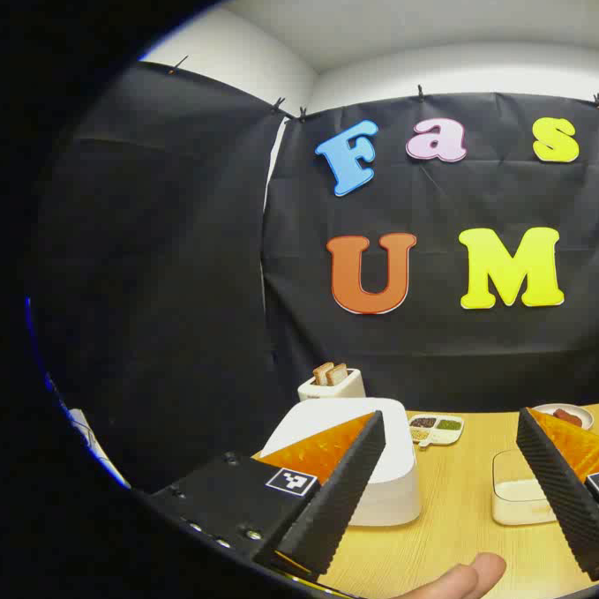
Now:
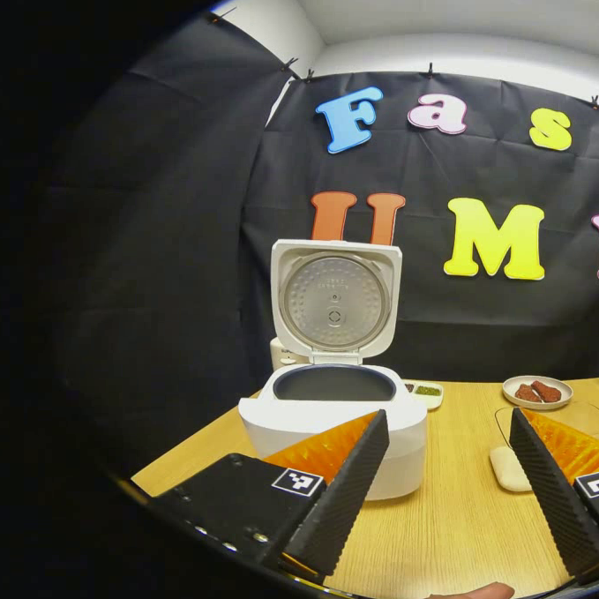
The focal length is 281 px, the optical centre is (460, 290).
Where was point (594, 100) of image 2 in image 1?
[596, 98]
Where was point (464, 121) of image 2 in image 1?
[464, 145]
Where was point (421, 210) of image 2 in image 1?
[433, 246]
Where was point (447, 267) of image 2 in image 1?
[465, 302]
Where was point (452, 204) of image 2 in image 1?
[463, 236]
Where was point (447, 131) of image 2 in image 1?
[448, 158]
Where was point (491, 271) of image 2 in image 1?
[509, 301]
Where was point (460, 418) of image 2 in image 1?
[477, 452]
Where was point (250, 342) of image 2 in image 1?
[288, 389]
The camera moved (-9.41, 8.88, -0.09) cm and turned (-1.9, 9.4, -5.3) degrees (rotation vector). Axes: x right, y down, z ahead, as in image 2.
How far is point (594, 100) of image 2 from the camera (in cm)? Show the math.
Match in image 1: (596, 98)
Lens distortion: too large to triangulate
Depth ≈ 96.4 cm
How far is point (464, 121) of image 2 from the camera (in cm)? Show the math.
Match in image 1: (464, 145)
Lens distortion: too large to triangulate
Depth ≈ 91.0 cm
